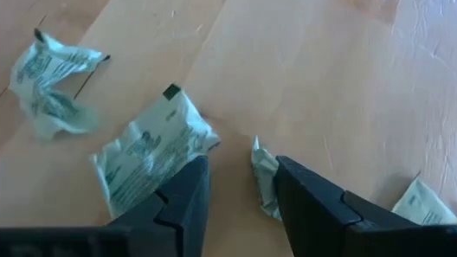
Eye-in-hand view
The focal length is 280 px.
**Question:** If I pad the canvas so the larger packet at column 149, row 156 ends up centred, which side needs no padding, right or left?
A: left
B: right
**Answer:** B

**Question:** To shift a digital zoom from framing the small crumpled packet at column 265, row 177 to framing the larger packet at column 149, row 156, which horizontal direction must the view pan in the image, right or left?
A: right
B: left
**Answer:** B

